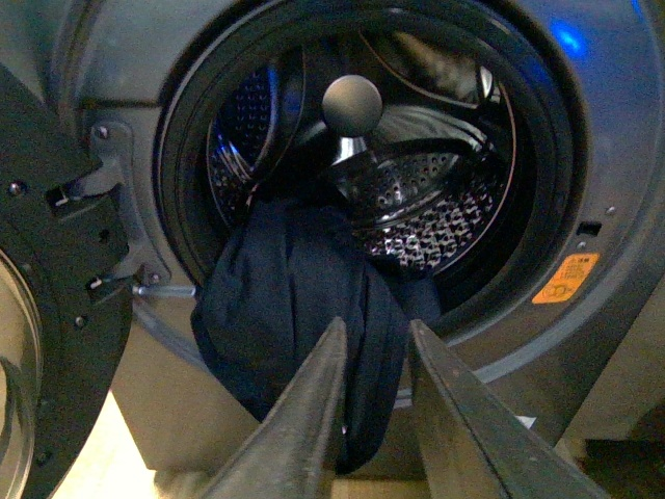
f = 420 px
Prompt: Does the spot at (547, 429) sit beyond the 40 cm mark from the camera? Write 1 for yes and 0 for no.
Response: 1

Prompt: Tell me how far into the scene the spot at (508, 44) sits, measured from the camera. Answer in a sentence.
Response: From the lens, the spot at (508, 44) is about 29.7 cm away.

Prompt: What is the distance between the camera and the spot at (61, 198)? Answer in a sentence.
Response: The image puts the spot at (61, 198) at a depth of 32.3 cm.

Prompt: The spot at (423, 23) is how far from the spot at (508, 44)? Answer in a sentence.
Response: The vector from the spot at (508, 44) to the spot at (423, 23) has a length of 6.5 cm.

Prompt: Is it more than 20 cm from the camera to the spot at (555, 271)? Write 1 for yes and 0 for no.
Response: 1

